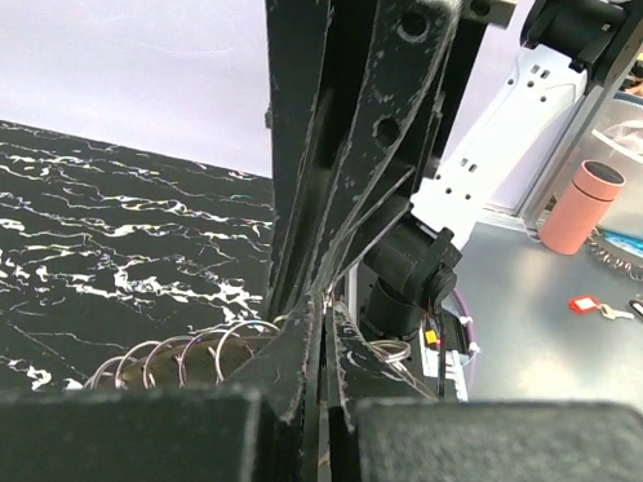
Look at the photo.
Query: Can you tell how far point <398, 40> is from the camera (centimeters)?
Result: It's roughly 14.0 cm from the lens.
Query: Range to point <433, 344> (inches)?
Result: Roughly 22.3 in.
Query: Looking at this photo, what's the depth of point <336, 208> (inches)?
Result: Depth: 6.7 in.
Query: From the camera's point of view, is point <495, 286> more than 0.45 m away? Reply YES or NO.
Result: YES
